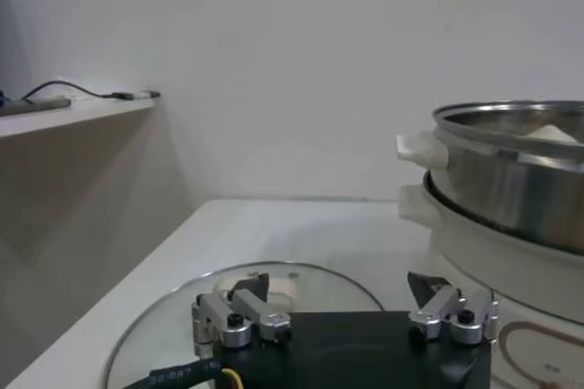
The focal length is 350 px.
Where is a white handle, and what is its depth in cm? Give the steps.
Pixel: (422, 150)
Opposite edges: (398, 150), (446, 150)
Span in the image = 446 - 398 = 48 px
True span ≈ 4.3 cm
Depth = focal length · true span / span in the image = 350 · 4.3 / 48 = 31.4 cm
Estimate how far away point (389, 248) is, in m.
0.533
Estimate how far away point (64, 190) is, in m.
0.776
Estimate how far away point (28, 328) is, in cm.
93.2
